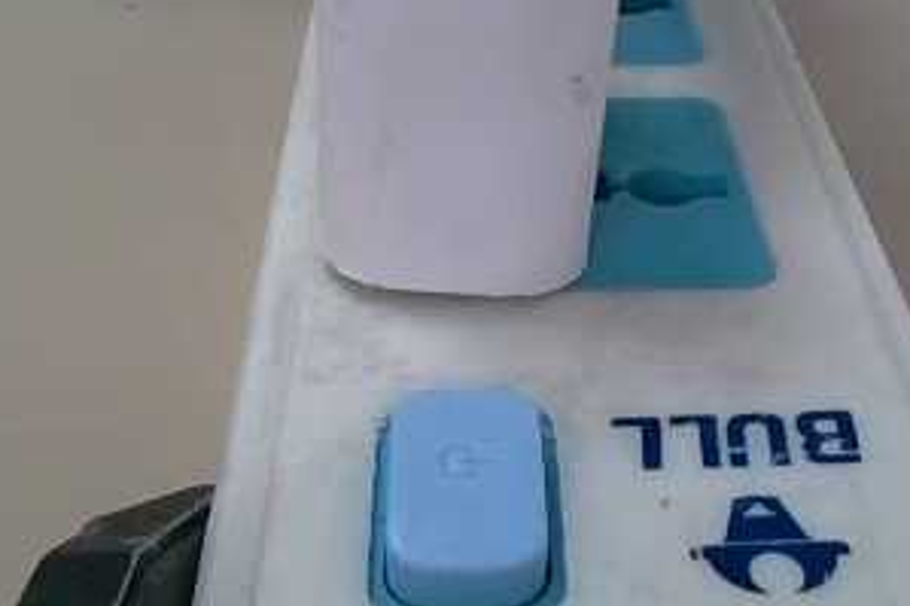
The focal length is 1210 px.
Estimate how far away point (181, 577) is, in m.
0.08
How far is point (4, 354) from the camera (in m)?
0.14
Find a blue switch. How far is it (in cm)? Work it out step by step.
Pixel: (458, 500)
Edge pixels: (374, 498), (551, 505)
Size in the image = √((551 − 374)² + (505 − 498)²) = 177 px
Real size ≈ 1.1 cm
Distance = focal length × real size ÷ size in the image = 1210 × 1.1 ÷ 177 = 7.5 cm
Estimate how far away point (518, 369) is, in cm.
9.0
